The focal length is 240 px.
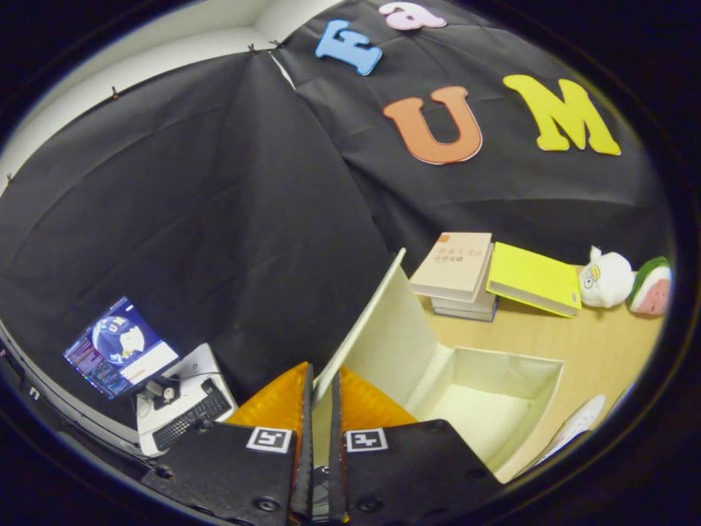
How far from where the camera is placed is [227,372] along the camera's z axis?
29.45 inches

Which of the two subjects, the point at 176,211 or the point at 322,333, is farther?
the point at 322,333

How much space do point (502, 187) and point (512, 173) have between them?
68 mm

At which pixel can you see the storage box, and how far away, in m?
[487, 398], 0.314 m

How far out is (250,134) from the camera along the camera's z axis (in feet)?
2.238

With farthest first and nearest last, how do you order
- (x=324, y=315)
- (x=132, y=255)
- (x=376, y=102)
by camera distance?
(x=324, y=315)
(x=376, y=102)
(x=132, y=255)

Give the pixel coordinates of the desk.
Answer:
(582, 343)

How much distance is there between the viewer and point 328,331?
965 millimetres

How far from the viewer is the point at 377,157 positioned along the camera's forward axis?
815mm

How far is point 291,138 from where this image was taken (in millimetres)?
761

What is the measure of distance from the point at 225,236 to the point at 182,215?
178mm

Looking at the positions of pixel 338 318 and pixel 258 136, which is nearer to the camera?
pixel 258 136

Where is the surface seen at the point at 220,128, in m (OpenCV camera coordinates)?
(-0.452, -0.572, 0.622)

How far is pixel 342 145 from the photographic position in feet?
2.863

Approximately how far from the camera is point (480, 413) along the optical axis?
0.291m

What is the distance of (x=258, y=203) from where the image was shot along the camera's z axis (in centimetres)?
75.6

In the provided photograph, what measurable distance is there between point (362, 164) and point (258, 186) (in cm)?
41.9

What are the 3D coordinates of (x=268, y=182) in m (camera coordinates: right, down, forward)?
(-0.285, -0.333, 0.755)

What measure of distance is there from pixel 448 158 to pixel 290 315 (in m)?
0.869
